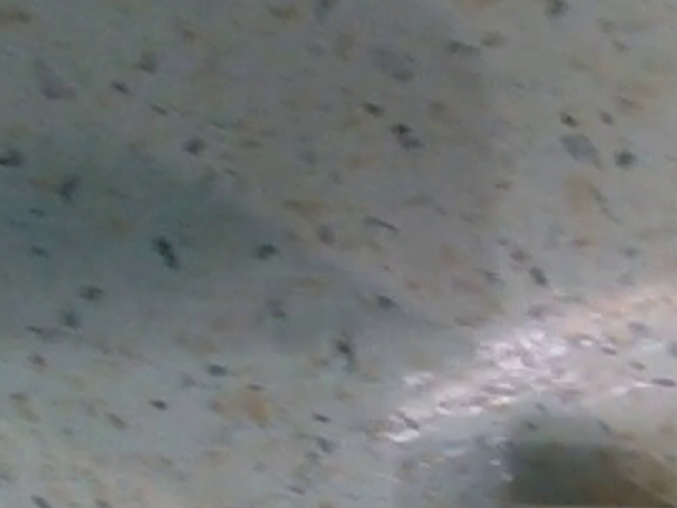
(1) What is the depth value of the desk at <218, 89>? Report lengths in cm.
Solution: 12.6 cm
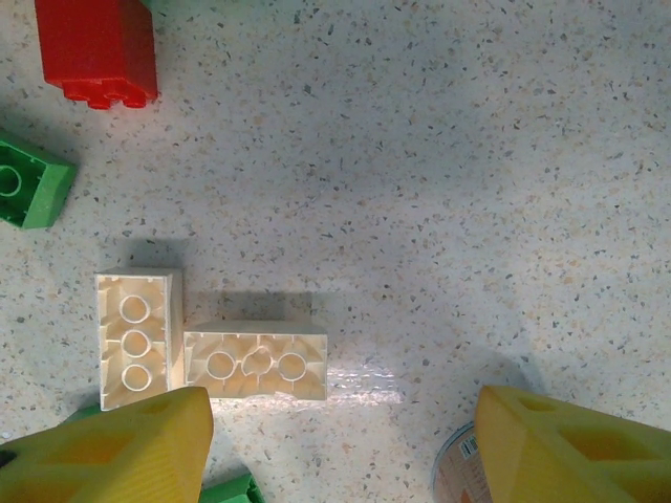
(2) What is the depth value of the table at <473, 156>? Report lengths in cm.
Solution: 19.4 cm
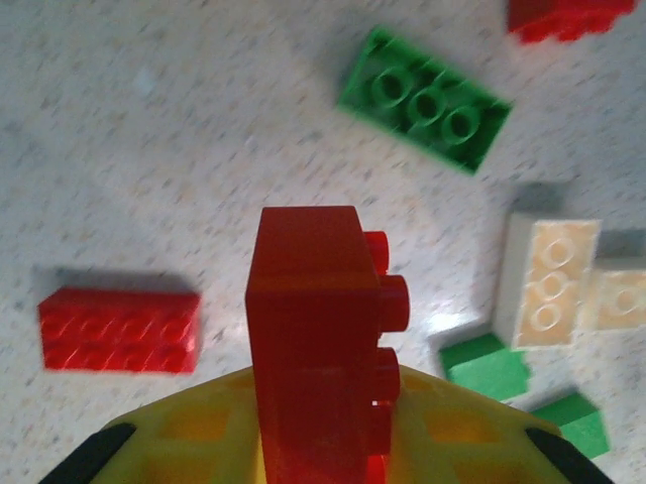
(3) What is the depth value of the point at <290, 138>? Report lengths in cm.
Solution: 17.1 cm
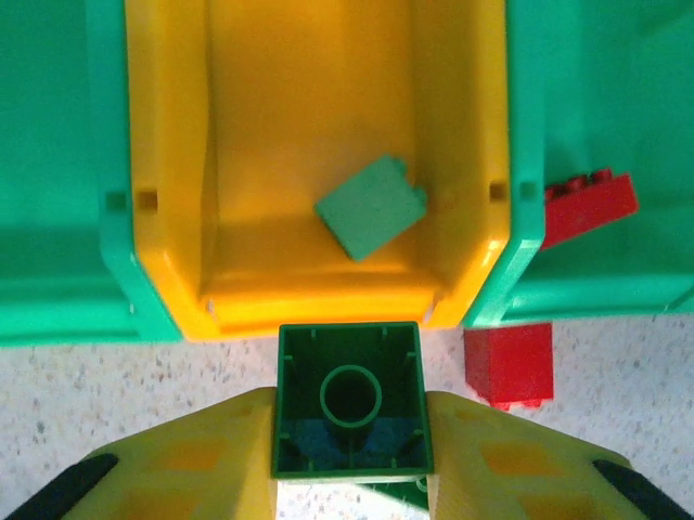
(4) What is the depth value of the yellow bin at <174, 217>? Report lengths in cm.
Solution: 13.9 cm
